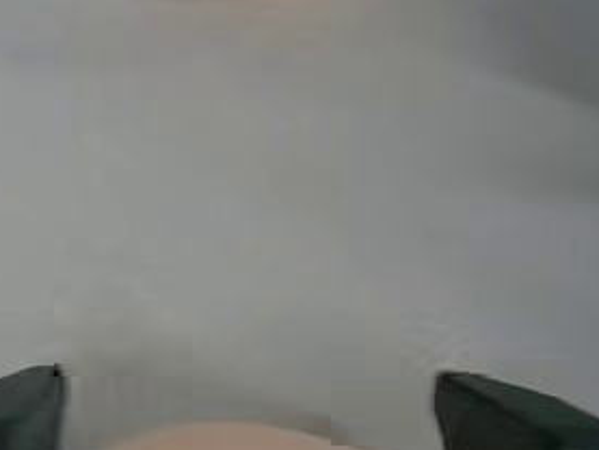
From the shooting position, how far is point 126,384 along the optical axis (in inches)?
4.15

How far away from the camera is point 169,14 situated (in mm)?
152

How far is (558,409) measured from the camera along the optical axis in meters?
0.083

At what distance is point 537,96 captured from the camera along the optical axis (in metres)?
0.157

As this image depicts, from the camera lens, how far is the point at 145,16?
0.494 ft

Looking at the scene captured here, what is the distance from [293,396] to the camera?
0.109 metres
